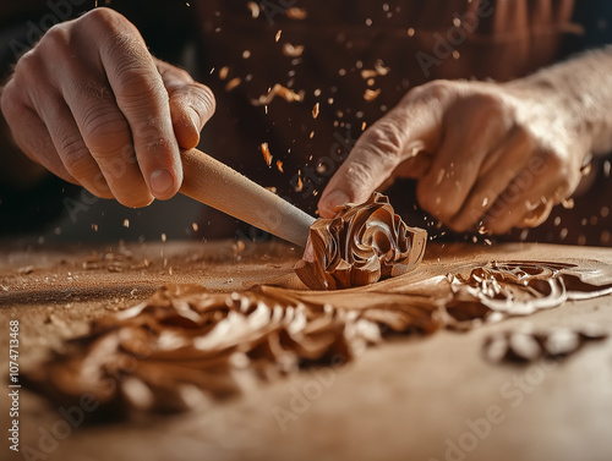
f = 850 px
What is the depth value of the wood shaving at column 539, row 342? 0.291 meters.
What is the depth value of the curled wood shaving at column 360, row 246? 0.351 meters.
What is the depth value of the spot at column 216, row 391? 0.262 meters.
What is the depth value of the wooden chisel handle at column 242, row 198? 0.370 meters.
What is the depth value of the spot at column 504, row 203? 0.542 meters.
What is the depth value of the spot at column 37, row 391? 0.263 meters.
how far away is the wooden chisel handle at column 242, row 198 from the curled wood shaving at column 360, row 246 0.057 meters.
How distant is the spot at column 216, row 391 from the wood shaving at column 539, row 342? 0.112 meters.
